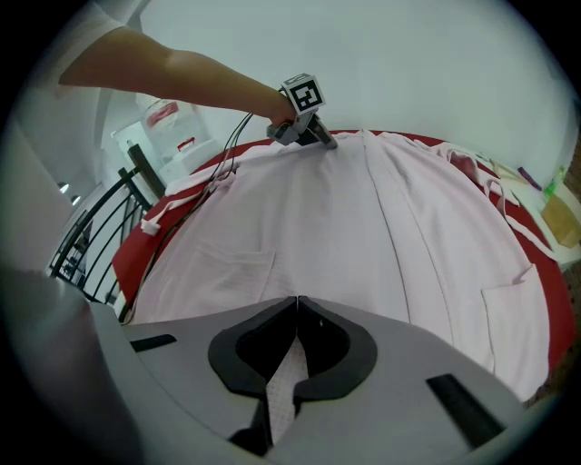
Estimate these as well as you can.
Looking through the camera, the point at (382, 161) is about 22.6 cm away.
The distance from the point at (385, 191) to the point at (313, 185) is 10.7 cm.
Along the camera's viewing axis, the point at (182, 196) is 33.0 cm out.
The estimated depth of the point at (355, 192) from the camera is 18.1 cm.
